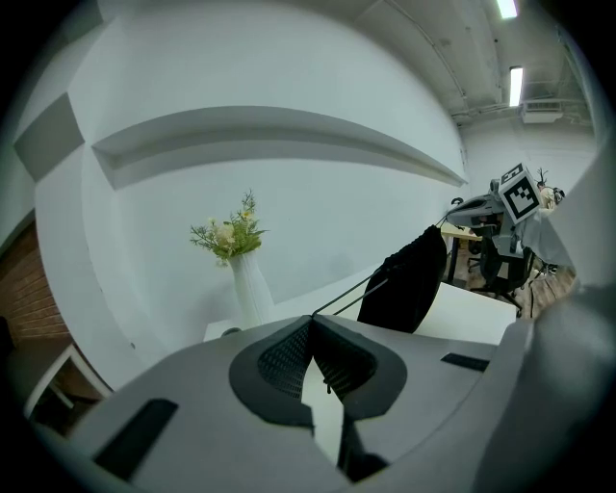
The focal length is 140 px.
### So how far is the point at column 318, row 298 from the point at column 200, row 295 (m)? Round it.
0.50

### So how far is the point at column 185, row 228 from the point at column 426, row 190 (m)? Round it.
2.02

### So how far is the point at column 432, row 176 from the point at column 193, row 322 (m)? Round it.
2.47

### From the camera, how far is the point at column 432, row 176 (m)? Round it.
1.34

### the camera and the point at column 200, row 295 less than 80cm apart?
yes

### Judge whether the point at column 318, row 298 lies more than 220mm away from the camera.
yes

